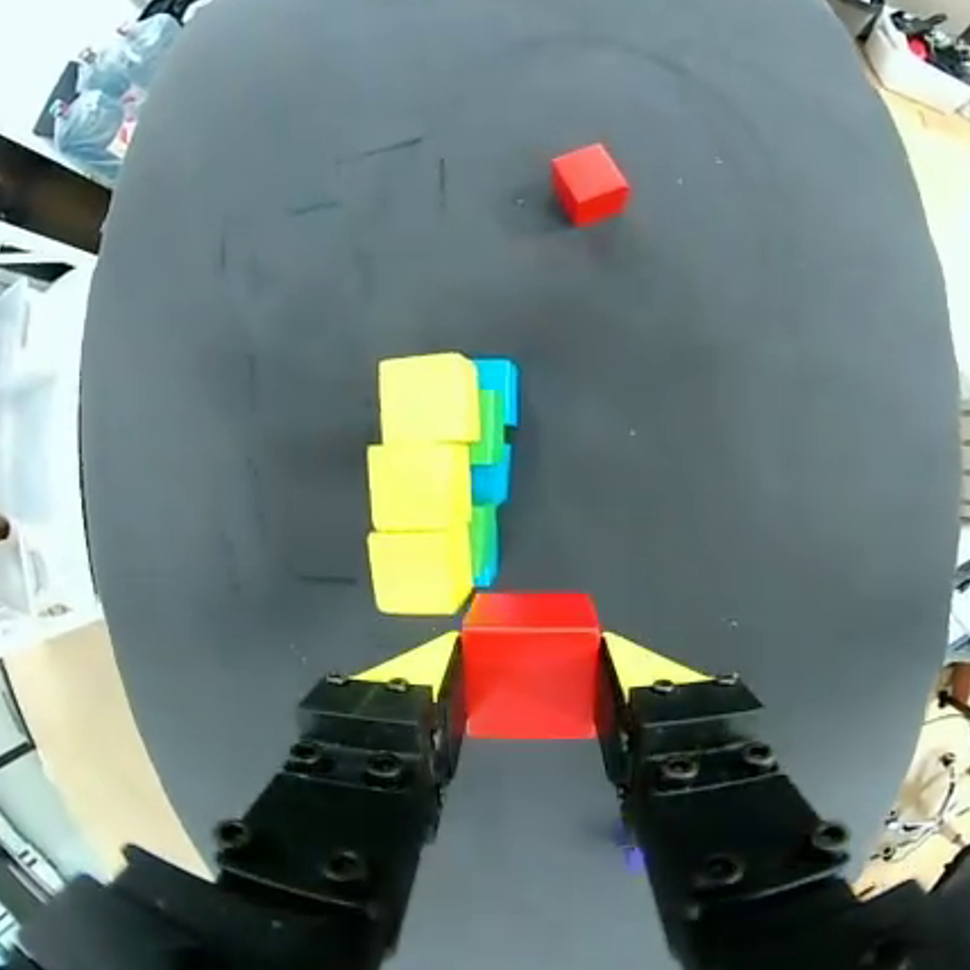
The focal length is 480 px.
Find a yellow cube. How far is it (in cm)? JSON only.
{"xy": [429, 390], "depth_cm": 16.1}
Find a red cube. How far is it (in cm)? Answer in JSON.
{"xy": [590, 186], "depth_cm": 21.2}
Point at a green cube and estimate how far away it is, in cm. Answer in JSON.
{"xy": [486, 449], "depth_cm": 19.0}
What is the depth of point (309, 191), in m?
0.256
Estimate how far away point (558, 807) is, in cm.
25.0
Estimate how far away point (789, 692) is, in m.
0.238
